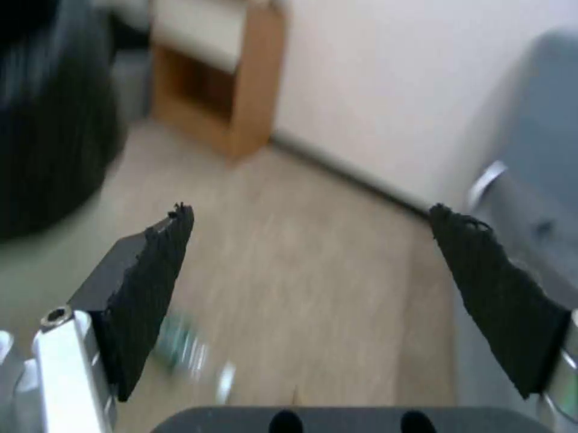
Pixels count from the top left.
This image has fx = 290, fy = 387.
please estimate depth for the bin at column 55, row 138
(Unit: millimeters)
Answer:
273
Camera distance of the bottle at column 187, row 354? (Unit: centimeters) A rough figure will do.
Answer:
50
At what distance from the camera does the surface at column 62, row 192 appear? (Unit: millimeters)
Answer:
298
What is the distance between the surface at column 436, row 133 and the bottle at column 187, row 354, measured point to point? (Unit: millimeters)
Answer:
1016
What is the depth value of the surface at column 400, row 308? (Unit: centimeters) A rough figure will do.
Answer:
77
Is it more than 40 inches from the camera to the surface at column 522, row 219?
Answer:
No
